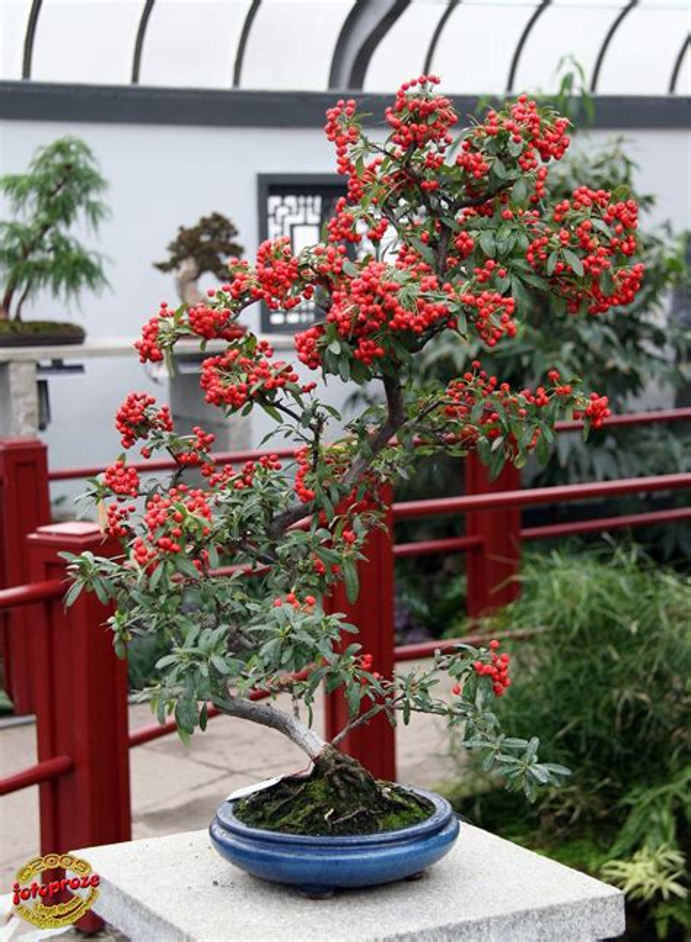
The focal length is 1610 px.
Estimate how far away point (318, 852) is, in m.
1.836
